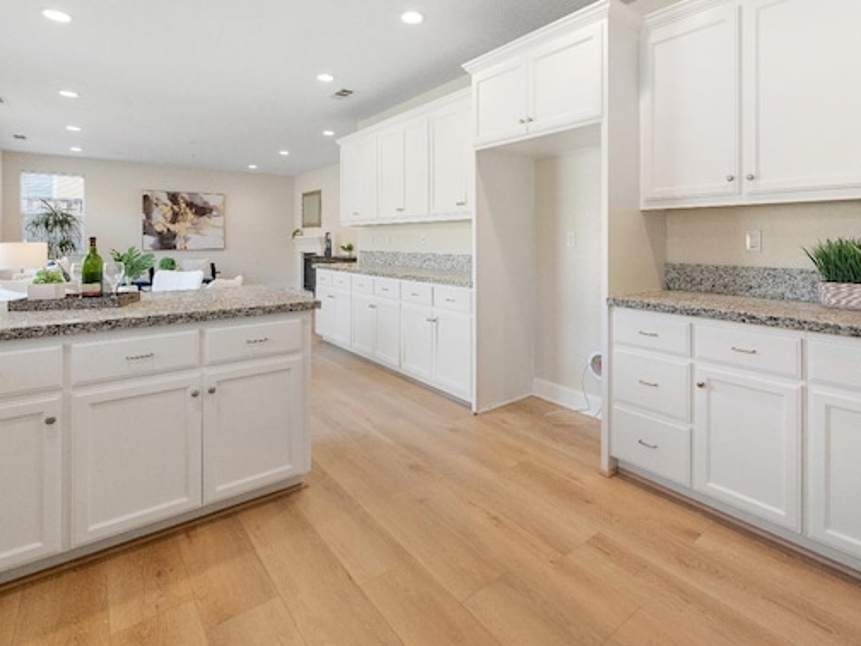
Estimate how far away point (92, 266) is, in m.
2.13
